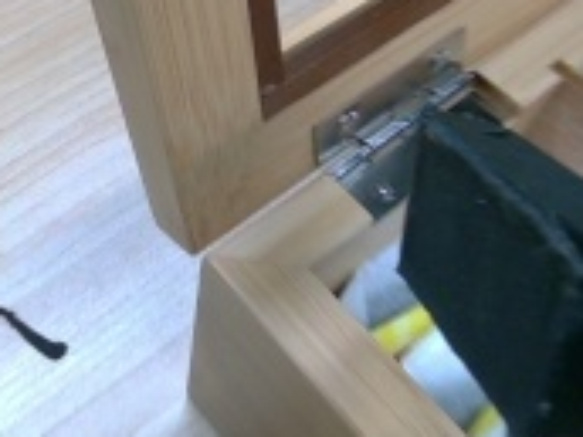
What's nearer the camera in this picture, point x=388, y=123 or point x=28, y=330? Tell me briefly.
Answer:
Point x=388, y=123 is nearer.
How far is point x=127, y=248 from point x=86, y=194? Tell me briefly.
Answer:
Best guess: 2.1 cm.
Point x=218, y=235 is how far from the camera? Tell me briefly.
Answer:
Looks like 12.3 cm.
